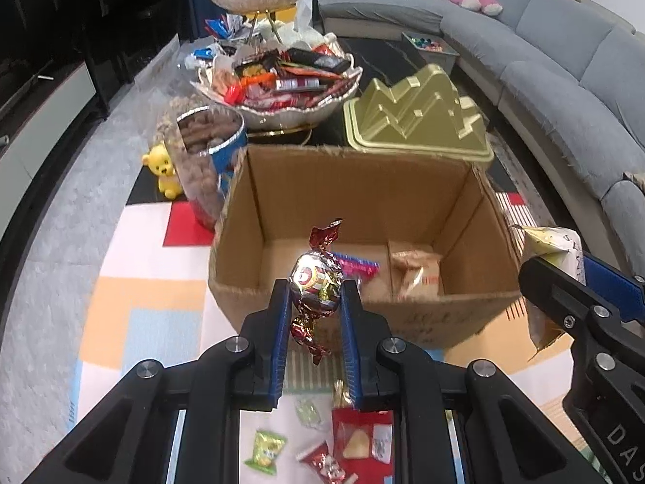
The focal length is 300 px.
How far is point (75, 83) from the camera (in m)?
1.005
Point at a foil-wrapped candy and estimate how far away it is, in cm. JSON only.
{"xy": [316, 274], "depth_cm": 11.3}
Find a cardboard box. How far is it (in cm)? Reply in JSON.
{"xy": [392, 201], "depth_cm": 31.0}
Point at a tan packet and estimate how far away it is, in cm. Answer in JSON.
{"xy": [421, 265], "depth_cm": 30.3}
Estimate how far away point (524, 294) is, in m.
0.103
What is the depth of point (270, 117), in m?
0.393
